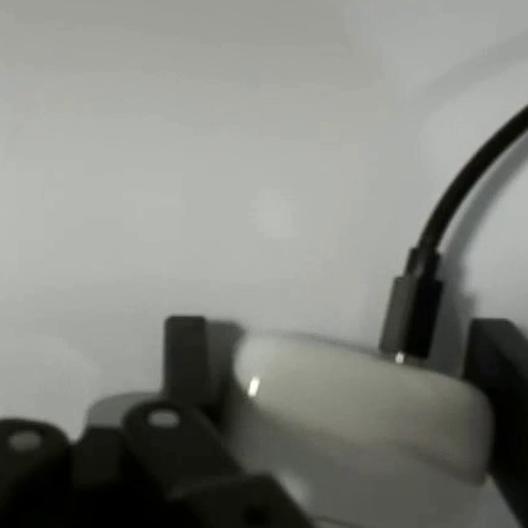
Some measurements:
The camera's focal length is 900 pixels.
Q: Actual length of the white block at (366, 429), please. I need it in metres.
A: About 0.044 metres
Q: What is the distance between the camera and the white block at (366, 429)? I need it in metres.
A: About 0.149 metres
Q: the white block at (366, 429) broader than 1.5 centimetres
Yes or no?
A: Yes
